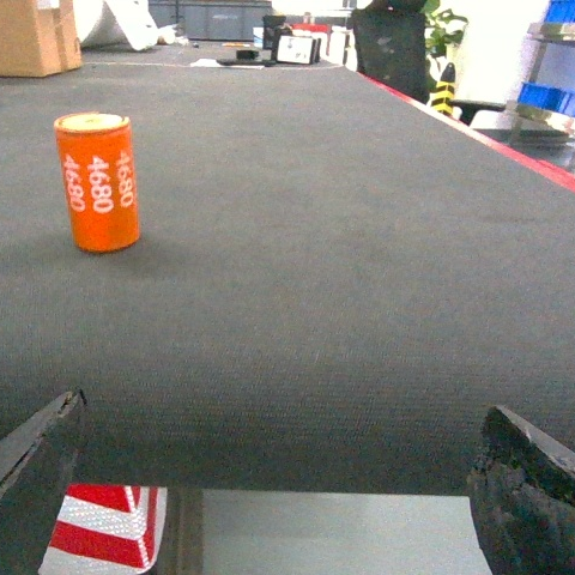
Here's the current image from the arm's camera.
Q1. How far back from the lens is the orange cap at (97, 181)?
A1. About 0.303 meters.

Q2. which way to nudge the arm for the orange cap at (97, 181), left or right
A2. Confirmed: left.

